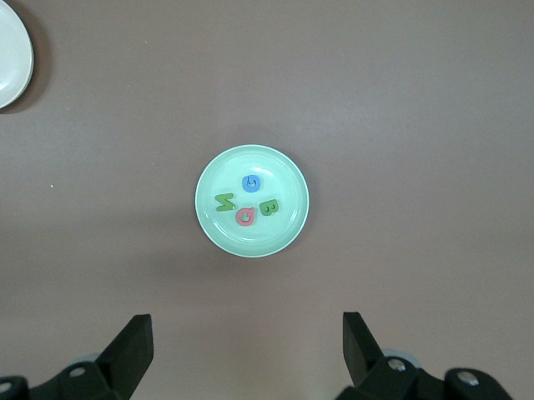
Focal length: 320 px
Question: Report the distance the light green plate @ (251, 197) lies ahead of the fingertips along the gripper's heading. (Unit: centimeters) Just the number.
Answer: 42.6

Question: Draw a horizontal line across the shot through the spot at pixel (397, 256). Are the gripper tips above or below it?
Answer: below

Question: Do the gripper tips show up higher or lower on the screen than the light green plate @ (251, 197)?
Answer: lower

